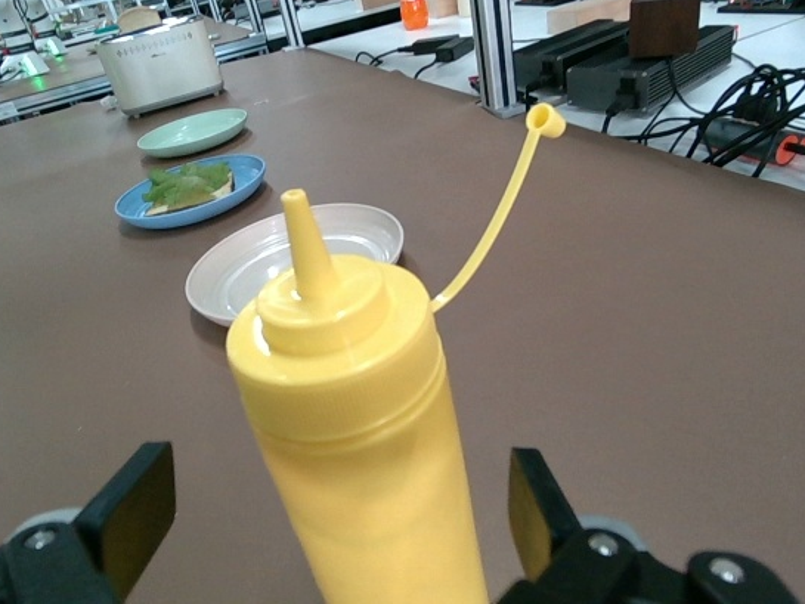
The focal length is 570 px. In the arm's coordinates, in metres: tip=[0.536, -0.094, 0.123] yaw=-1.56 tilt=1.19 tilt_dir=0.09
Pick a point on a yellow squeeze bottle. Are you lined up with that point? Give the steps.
Yellow squeeze bottle: at (337, 352)
Spot straight below the gripper: (346, 459)
Gap right in the picture ≈ 0.007 m
Gap up in the picture ≈ -0.003 m
Picture right, in the arm's axes = (cos(yaw), sin(yaw)) = (cos(-1.56), sin(-1.56)) = (0.011, -1.000)
Picture up, in the arm's axes = (-sin(yaw), cos(yaw)) = (1.000, 0.011)
Move = gap right * picture right + gap up * picture up = 0.007 * (0.011, -1.000) + (-0.003) * (1.000, 0.011) = (-0.003, -0.007) m
Goal = tip + move = (0.536, -0.094) + (-0.003, -0.007) = (0.533, -0.101) m
Distance to move = sqrt((-0.003)^2 + (-0.007)^2) = 0.008 m
Lined up (within 0.02 m)? 0.008 < 0.02, so yes
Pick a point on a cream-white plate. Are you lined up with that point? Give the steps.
Cream-white plate: at (228, 278)
Spot straight below the gripper: (346, 459)
Gap right in the picture ≈ -0.157 m
Gap up in the picture ≈ 0.341 m
Picture right, in the arm's axes = (cos(yaw), sin(yaw)) = (cos(-1.56), sin(-1.56)) = (0.011, -1.000)
Picture up, in the arm's axes = (-sin(yaw), cos(yaw)) = (1.000, 0.011)
Move = gap right * picture right + gap up * picture up = -0.157 * (0.011, -1.000) + 0.341 * (1.000, 0.011) = (0.339, 0.161) m
Goal = tip + move = (0.536, -0.094) + (0.339, 0.161) = (0.875, 0.067) m
Distance to move = sqrt(0.339^2 + 0.161^2) = 0.375 m
Lined up (within 0.02 m)? 0.375 >= 0.02, so no
